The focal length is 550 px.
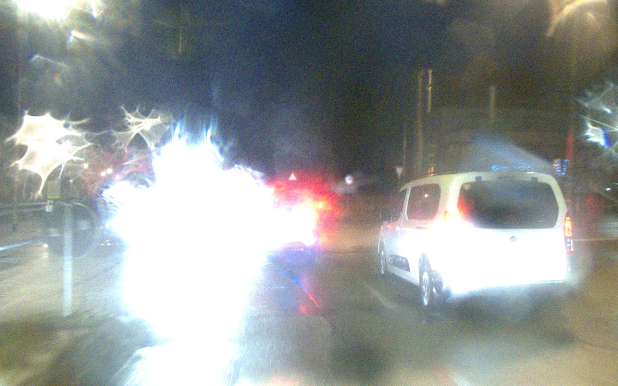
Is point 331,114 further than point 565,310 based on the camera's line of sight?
Yes

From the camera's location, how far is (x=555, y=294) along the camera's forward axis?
6.26m

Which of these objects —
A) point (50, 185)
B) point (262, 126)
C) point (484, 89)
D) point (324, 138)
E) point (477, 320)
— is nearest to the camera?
point (477, 320)

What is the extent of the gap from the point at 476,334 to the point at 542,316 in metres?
0.78

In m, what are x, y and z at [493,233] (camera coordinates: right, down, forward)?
(2.11, 0.44, 6.30)

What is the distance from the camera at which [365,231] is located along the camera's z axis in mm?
36040

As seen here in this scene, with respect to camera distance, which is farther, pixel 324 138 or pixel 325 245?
pixel 324 138

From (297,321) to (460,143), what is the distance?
28.0 m

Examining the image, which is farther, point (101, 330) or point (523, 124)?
point (523, 124)

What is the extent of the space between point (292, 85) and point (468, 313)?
119 feet

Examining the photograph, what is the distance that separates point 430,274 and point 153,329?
362 centimetres

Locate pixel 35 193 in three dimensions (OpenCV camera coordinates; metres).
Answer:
(-14.18, 0.03, 28.76)

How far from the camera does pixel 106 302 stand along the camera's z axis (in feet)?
28.6

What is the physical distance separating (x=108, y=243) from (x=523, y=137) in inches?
1584

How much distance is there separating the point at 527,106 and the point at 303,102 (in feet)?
59.6

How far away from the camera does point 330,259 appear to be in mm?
12479

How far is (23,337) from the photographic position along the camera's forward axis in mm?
5591

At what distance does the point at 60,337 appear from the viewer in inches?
226

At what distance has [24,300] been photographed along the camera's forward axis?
895cm

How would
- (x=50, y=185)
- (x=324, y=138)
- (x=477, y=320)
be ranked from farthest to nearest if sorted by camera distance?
1. (x=324, y=138)
2. (x=50, y=185)
3. (x=477, y=320)

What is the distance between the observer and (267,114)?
3988 centimetres

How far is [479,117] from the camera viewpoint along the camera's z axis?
42.1 metres

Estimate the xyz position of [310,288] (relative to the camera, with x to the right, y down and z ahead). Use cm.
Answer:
(4, 204, 1242)
